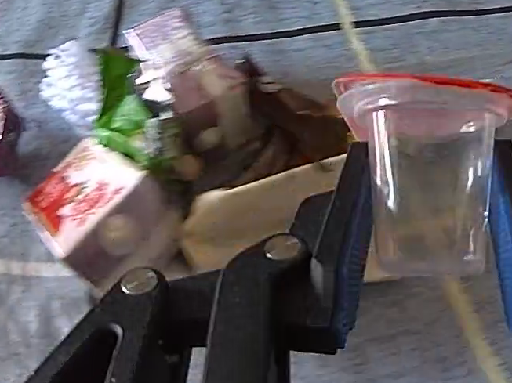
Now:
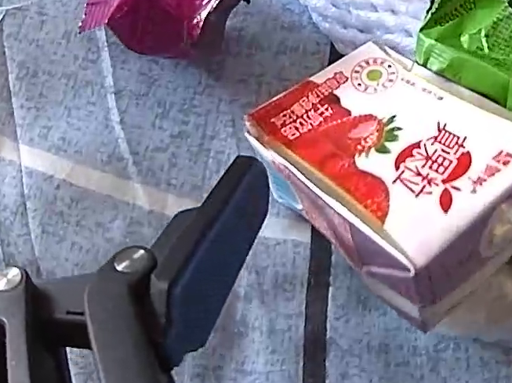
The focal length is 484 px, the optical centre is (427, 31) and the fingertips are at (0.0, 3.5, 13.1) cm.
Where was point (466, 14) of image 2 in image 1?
[118, 104]
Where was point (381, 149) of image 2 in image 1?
[71, 201]
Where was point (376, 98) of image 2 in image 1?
[82, 172]
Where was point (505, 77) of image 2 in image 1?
[126, 141]
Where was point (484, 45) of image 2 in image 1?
[120, 122]
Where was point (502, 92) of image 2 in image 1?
[129, 150]
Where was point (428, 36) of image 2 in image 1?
[99, 125]
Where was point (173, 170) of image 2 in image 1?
[12, 246]
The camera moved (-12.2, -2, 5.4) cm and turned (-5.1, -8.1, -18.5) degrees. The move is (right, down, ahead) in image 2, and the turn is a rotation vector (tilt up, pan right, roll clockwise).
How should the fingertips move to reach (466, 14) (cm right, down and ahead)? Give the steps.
Same point in image 1: (118, 104)
Lens distortion: too large to triangulate
Depth by eye ≈ 14.1 cm
Right of the camera = (x − centre x) × depth ÷ focal length = (466 − 427) × 14.1 ÷ 484 = 1.1 cm
Down from the camera = (y − centre y) × depth ÷ focal length = (14 − 31) × 14.1 ÷ 484 = -0.5 cm
From the fingertips = (right, down, depth) − fingertips = (1.1, -0.5, 14.1) − (0.0, 3.5, 13.1) = (1.1, -4.0, 1.0) cm
Would the fingertips close on that exact spot? no
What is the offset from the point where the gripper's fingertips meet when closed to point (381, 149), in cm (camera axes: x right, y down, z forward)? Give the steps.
Same point in image 1: (71, 201)
Lens distortion: too large to triangulate
Depth by eye ≈ 11.7 cm
Right of the camera = (x − centre x) × depth ÷ focal length = (381 − 427) × 11.7 ÷ 484 = -1.1 cm
Down from the camera = (y − centre y) × depth ÷ focal length = (149 − 31) × 11.7 ÷ 484 = 2.9 cm
From the fingertips = (right, down, depth) − fingertips = (-1.1, 2.9, 11.7) − (0.0, 3.5, 13.1) = (-1.1, -0.6, -1.4) cm
Would the fingertips close on that exact spot? yes
